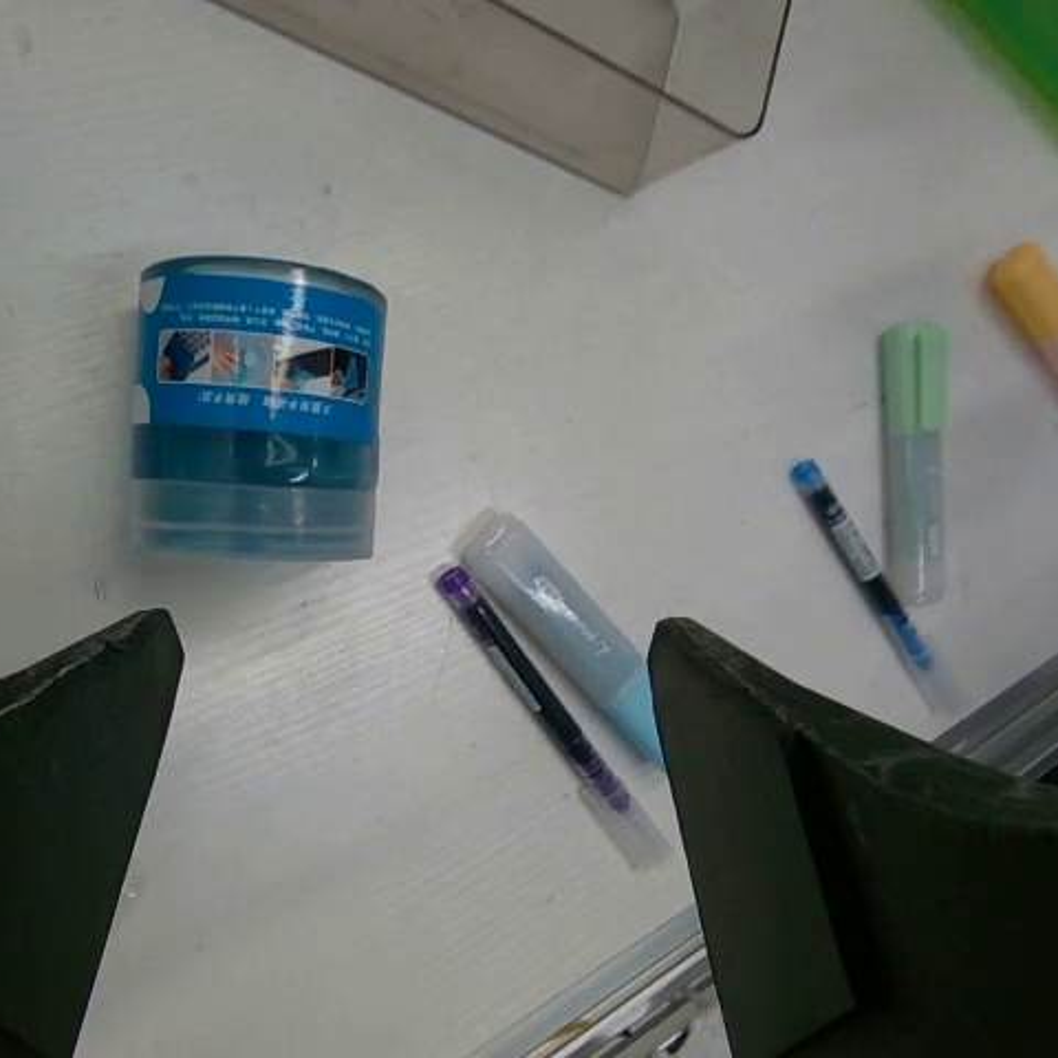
- If the camera panned right, would the blue cylindrical roll's distance from the centre of the view grow?
= yes
- Assuming x increases rightward, does the blue cylindrical roll have a smaller x-coordinate than the image's centre pixel?
= yes
